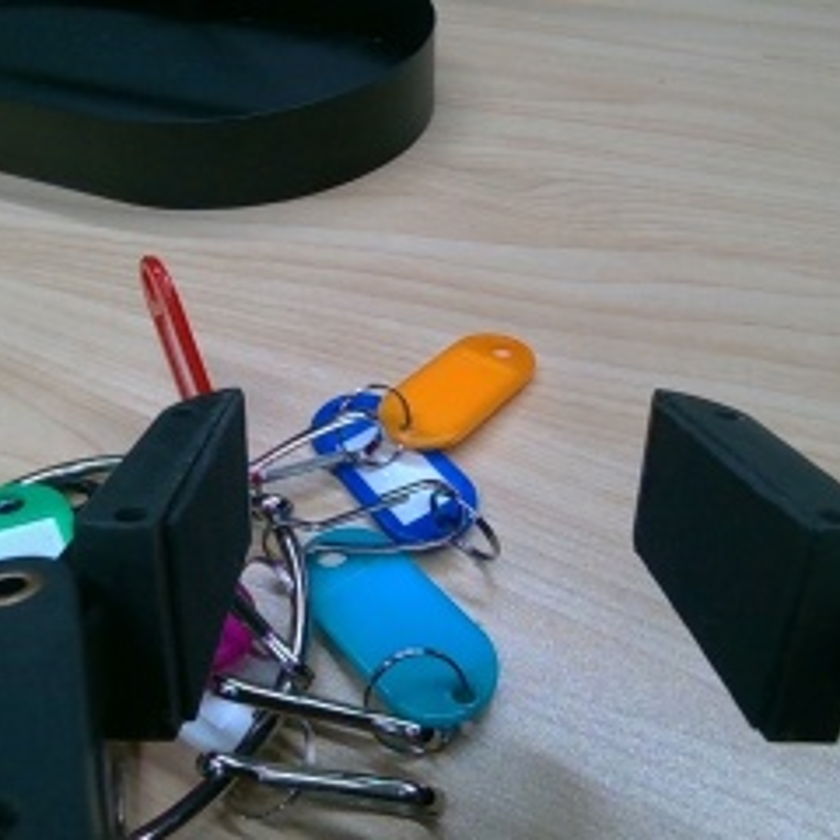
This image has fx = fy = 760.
- The blue tag located at (397, 628) — how wide is it in reality?
1. 9.8 centimetres 2. 4.6 centimetres 3. 2.1 centimetres
- 3.
- Let me check the distance from the blue tag located at (397, 628) to the green tag located at (12, 523).
1. 2.1 centimetres 2. 14.9 centimetres 3. 4.1 centimetres 4. 7.8 centimetres
- 4.
- Of the orange tag located at (453, 393) and the blue tag located at (397, 628), which has the smaller depth?
1. the blue tag 2. the orange tag
- 1.
- How far away from the viewer does the green tag located at (12, 523) sit?
1. 30.6 centimetres 2. 14.8 centimetres
- 2.
